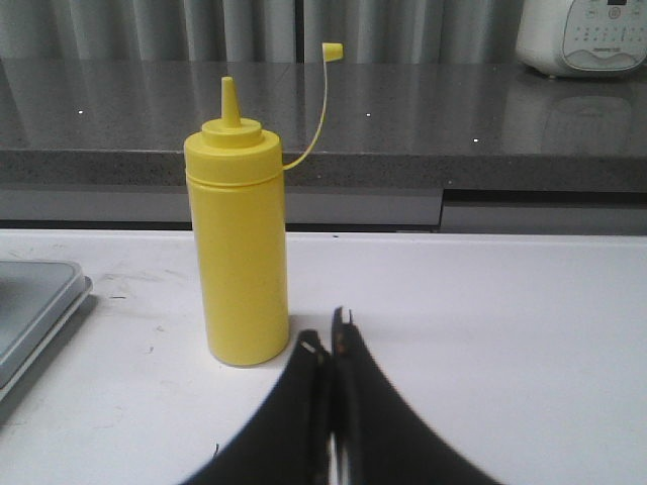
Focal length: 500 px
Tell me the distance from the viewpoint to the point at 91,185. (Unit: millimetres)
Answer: about 542 mm
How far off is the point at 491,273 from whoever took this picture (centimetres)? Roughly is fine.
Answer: about 48 cm
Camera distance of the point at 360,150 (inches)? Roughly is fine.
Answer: about 20 in
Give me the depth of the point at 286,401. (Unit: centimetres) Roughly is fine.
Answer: about 8 cm
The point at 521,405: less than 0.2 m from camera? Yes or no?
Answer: no
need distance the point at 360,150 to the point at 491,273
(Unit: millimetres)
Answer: about 180 mm
